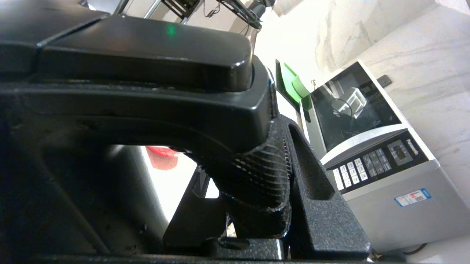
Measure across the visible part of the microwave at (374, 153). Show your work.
Actual size: about 58.5 cm
Edge pixels: (328, 80), (429, 241)
Apparent size = sqrt((429 - 328)^2 + (241 - 80)^2) = 190 px
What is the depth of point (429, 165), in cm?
47.4
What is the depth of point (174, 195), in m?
0.350
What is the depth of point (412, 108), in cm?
92.7
